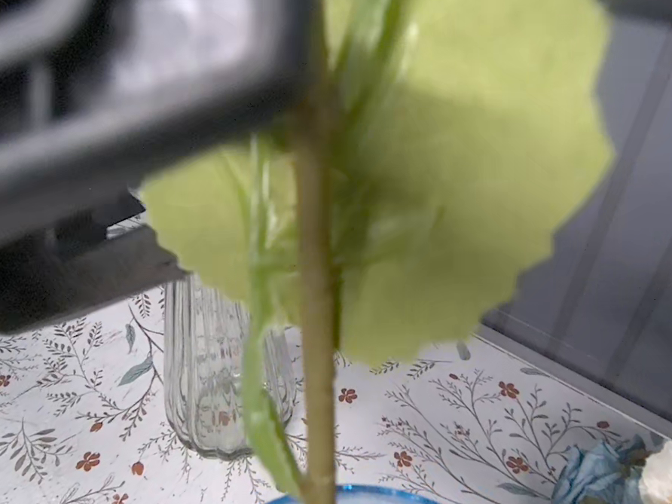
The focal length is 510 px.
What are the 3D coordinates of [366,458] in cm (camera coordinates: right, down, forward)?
(2.3, 15.3, 38.7)

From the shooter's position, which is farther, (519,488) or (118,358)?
(118,358)

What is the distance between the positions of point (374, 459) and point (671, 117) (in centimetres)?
32.2

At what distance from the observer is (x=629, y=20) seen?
14.88 inches

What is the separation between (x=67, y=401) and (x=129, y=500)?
0.384 feet

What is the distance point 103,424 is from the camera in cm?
40.3

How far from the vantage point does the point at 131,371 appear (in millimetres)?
451

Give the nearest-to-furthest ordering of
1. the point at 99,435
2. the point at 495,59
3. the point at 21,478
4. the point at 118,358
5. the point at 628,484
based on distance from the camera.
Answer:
the point at 495,59, the point at 628,484, the point at 21,478, the point at 99,435, the point at 118,358

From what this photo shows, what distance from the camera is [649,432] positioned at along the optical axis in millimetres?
420

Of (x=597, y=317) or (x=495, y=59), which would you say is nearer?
(x=495, y=59)

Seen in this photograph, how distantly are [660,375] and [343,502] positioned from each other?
1.432 ft

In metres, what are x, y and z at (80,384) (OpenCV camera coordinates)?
(-0.226, 0.110, 0.435)

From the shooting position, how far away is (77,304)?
9.5cm

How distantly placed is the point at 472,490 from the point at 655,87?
30.5 cm

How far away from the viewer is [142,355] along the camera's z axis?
18.36 inches

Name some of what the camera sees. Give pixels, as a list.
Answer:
- jar (209, 380)

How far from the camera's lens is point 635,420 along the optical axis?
43.5cm

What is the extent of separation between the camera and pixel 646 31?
37.3cm
